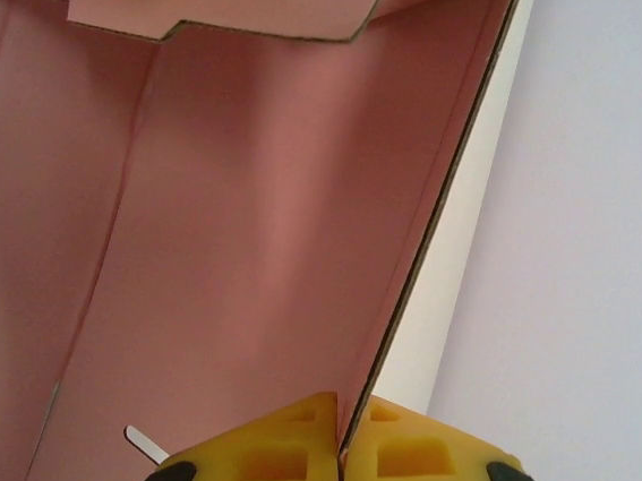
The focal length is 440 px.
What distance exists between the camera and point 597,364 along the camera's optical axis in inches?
19.13

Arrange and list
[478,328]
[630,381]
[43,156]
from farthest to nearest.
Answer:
[478,328]
[630,381]
[43,156]

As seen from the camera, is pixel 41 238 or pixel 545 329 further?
pixel 545 329

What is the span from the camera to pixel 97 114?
138 mm

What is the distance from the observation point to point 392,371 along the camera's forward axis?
0.434m

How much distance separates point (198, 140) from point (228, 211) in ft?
0.087

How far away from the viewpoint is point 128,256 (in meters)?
0.145

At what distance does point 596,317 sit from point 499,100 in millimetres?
261

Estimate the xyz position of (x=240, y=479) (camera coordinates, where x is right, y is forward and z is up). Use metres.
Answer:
(-0.012, 0.064, -0.035)

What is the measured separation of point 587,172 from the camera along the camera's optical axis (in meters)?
0.459

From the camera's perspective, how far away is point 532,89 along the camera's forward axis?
1.563ft

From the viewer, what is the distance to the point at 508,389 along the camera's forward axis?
557 millimetres

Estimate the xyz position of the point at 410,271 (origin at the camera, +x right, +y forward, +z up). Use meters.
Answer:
(0.014, 0.070, -0.005)

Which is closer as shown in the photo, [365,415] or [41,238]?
[365,415]

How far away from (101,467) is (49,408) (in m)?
0.030

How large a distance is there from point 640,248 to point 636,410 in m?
0.181

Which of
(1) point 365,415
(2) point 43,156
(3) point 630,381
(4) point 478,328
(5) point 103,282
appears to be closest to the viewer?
(1) point 365,415

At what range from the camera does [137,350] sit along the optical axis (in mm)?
139

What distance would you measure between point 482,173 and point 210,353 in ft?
1.403

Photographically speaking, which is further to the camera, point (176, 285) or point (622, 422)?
point (622, 422)

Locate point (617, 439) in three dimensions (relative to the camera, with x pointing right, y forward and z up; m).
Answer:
(0.336, 0.486, -0.226)

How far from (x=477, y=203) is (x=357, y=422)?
0.466 m

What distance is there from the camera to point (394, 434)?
0.072m
